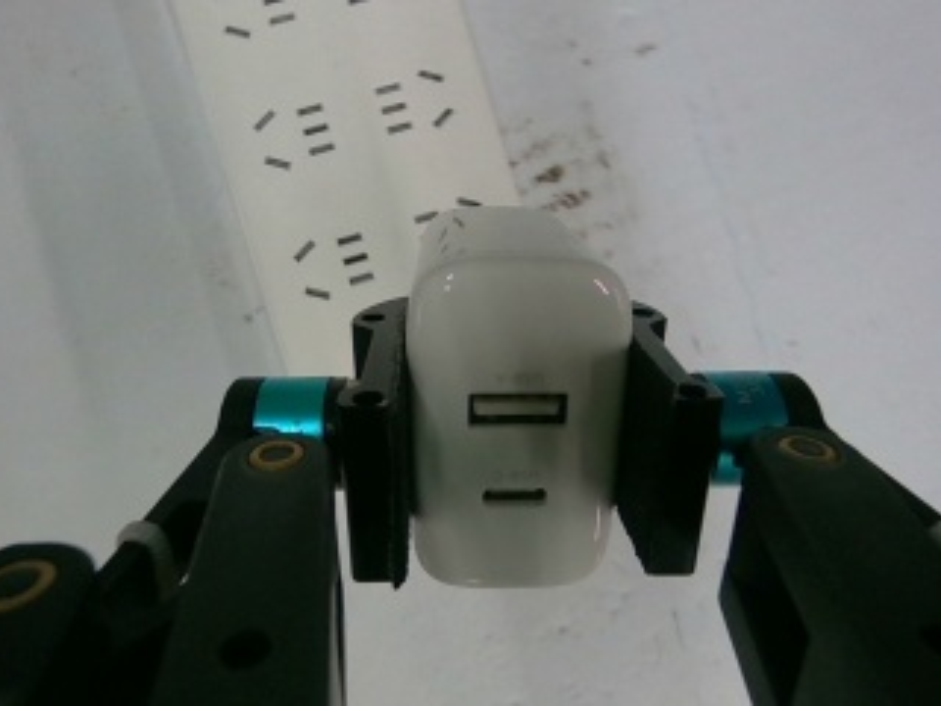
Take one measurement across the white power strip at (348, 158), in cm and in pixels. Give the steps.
Real size: about 8.4 cm
Edge pixels: (234, 195), (492, 114)
Size in pixels = sqrt((492 - 234)^2 + (195 - 114)^2) = 270 px
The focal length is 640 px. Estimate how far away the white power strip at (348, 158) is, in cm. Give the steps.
Depth = focal length * real size / size in pixels = 640 * 8.4 / 270 = 19.9 cm
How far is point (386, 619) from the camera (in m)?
0.227
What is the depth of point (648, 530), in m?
0.088
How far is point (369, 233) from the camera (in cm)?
19.9
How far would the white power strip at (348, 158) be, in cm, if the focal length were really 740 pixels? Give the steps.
Depth = focal length * real size / size in pixels = 740 * 8.4 / 270 = 23.0 cm
